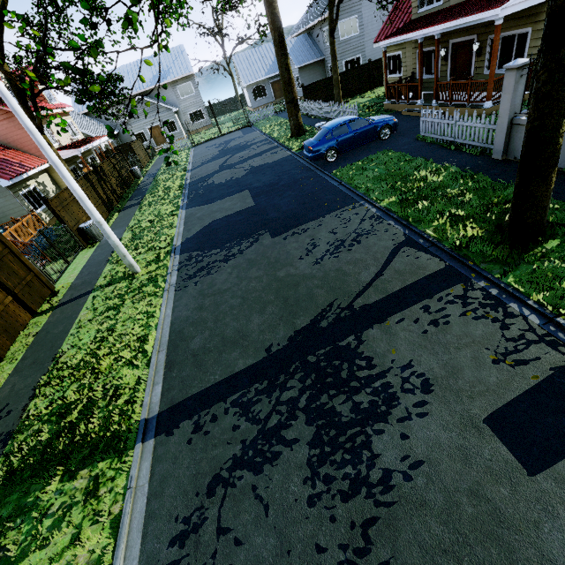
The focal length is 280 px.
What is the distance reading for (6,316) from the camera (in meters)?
8.47

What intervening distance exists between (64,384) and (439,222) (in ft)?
32.2

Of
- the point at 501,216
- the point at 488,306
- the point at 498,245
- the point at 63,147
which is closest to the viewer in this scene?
the point at 488,306

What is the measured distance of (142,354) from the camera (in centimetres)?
664

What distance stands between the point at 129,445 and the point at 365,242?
681 cm

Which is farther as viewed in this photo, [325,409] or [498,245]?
[498,245]

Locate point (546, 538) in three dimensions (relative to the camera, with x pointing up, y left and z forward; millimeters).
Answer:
(-2520, -2598, 2785)

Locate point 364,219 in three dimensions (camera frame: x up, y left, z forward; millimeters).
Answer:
(1917, -2480, 8578)

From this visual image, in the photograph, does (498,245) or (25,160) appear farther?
(25,160)

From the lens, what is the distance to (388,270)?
647 cm

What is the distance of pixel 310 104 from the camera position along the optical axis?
2372 cm

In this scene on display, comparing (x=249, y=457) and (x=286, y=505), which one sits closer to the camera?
(x=286, y=505)

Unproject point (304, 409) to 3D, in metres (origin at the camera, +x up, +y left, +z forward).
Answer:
(-2.01, -0.34, 4.49)

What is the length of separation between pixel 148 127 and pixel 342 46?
2376cm

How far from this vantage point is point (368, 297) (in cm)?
598

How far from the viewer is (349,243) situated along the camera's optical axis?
25.6 ft

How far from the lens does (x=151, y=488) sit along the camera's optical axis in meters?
4.24

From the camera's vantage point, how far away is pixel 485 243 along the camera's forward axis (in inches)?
237

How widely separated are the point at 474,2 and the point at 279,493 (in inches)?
718

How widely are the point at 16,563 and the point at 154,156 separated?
3492cm

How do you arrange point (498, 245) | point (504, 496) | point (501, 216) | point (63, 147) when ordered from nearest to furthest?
point (504, 496) < point (498, 245) < point (501, 216) < point (63, 147)

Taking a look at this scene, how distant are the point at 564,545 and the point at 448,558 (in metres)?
1.07

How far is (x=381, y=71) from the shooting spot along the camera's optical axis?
82.1 ft
